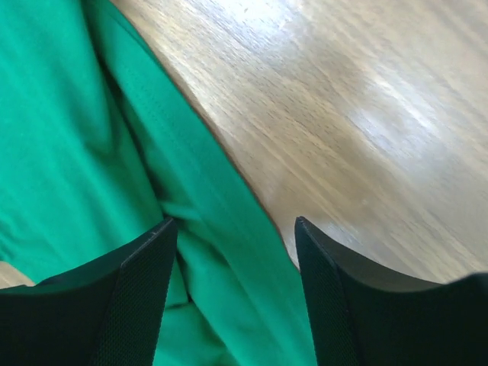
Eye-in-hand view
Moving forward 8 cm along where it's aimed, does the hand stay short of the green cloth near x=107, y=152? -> nope
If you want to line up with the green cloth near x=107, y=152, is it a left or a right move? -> Going by the photo, left.
